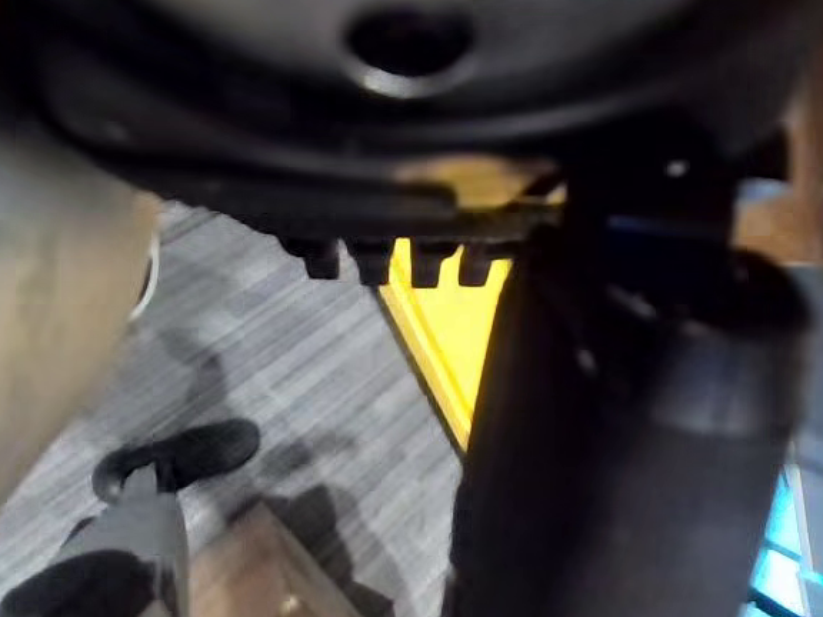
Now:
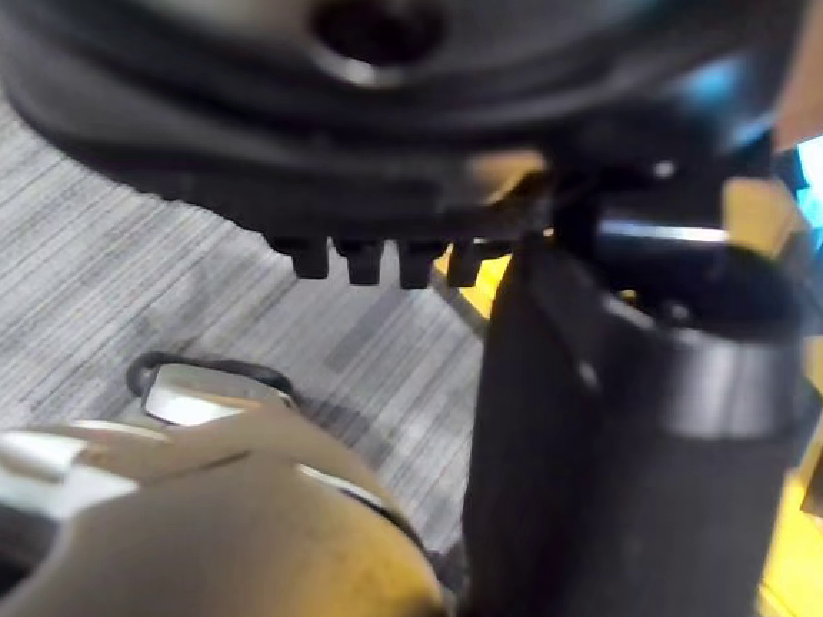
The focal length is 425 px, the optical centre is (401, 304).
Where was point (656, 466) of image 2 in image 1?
on the gripper
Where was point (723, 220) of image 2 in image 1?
on the gripper
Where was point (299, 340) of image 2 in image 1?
[182, 272]
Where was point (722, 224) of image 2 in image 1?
on the gripper
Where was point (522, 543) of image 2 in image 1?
on the gripper
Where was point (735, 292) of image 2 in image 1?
on the gripper
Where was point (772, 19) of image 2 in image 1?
on the gripper
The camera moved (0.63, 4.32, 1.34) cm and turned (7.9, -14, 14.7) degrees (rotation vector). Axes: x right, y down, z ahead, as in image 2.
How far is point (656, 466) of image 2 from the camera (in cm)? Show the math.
Same point in image 1: it moves with the camera, so can't triangulate
Estimated depth ~ 4.2 cm
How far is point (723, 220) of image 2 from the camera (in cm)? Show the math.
Same point in image 1: it moves with the camera, so can't triangulate
Estimated depth ~ 5.2 cm
